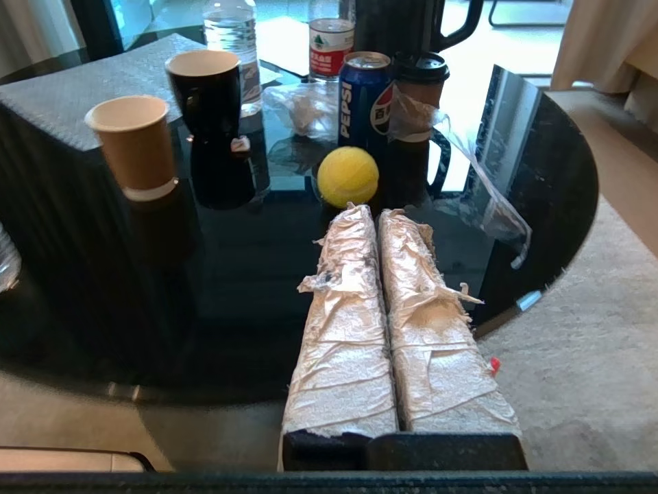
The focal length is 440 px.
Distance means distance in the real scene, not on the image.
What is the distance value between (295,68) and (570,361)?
30.56 inches

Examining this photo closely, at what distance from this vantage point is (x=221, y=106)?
555 millimetres

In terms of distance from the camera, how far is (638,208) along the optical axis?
1236 millimetres

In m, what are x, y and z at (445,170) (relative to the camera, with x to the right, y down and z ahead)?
(0.148, -0.098, 0.562)

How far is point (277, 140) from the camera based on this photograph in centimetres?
61.2

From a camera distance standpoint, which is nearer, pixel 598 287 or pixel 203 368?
pixel 203 368

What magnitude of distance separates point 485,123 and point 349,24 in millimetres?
247

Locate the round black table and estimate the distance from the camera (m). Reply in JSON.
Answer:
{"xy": [554, 172], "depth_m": 0.556}

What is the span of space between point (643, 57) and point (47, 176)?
183.9cm

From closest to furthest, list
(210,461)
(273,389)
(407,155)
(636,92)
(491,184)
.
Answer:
(273,389)
(491,184)
(407,155)
(210,461)
(636,92)

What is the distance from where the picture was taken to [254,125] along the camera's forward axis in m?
0.643

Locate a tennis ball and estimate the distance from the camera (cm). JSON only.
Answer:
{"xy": [347, 176], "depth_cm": 46.0}

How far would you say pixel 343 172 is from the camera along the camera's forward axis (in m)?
0.461

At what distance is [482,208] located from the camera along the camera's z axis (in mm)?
498

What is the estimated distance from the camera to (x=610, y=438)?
742 mm

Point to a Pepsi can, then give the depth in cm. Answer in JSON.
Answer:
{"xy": [364, 103], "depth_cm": 52.5}

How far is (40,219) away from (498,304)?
0.476m

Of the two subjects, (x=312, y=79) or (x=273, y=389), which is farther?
(x=312, y=79)

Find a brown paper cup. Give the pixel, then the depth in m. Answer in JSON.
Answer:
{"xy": [134, 146], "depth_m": 0.452}

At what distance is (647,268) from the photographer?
105.6 cm

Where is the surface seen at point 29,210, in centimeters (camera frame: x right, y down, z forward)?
(-32.9, -3.9, 48.3)
